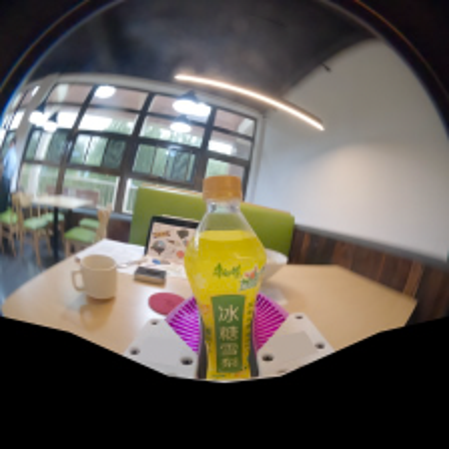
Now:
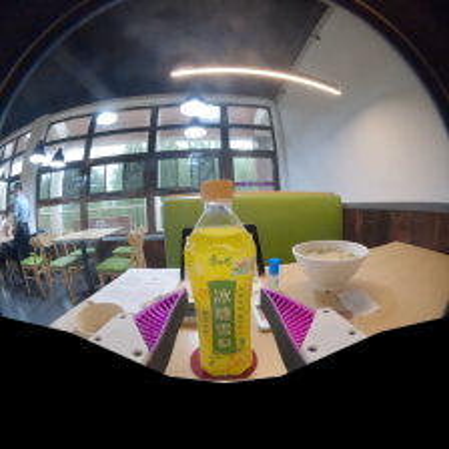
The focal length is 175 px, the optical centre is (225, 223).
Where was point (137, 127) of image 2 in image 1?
[128, 108]
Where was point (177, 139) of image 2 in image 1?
[161, 126]
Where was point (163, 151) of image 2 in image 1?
[146, 136]
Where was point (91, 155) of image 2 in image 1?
[80, 124]
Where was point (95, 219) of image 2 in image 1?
[67, 187]
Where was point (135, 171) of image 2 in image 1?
[116, 149]
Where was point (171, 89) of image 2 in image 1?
[172, 79]
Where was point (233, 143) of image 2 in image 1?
[213, 144]
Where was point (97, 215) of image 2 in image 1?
[69, 183]
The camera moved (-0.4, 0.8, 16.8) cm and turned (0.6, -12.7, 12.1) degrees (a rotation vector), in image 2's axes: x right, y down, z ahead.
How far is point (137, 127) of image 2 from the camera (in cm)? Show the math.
Same point in image 1: (128, 108)
Lens distortion: too large to triangulate
Estimated depth ≈ 245.7 cm
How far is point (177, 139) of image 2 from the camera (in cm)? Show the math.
Same point in image 1: (161, 126)
Lens distortion: too large to triangulate
Estimated depth ≈ 263.3 cm
